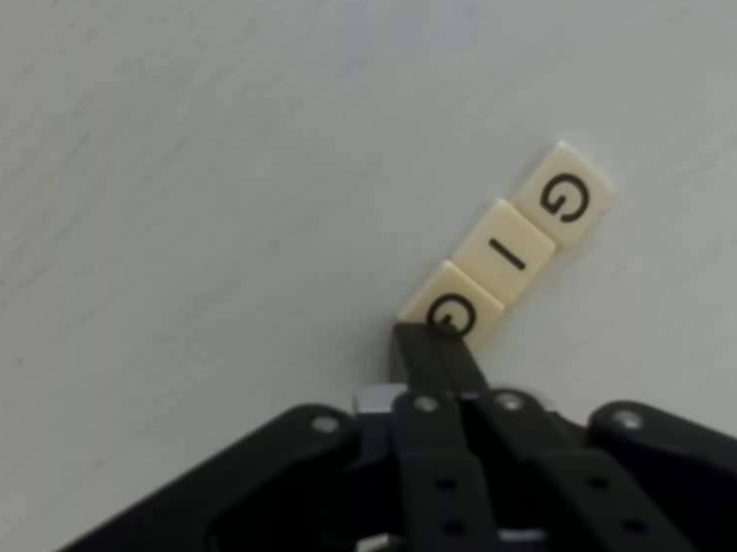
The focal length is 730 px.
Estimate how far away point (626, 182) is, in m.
0.17
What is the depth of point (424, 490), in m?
0.10
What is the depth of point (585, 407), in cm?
18.1
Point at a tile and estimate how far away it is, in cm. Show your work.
Location: (504, 253)
Endpoints: (479, 284), (531, 222)
Apparent span = √((531 − 479)² + (284 − 222)²) = 81 px
True span ≈ 1.9 cm
Depth = focal length × true span ÷ apparent span = 730 × 1.9 ÷ 81 = 17.1 cm
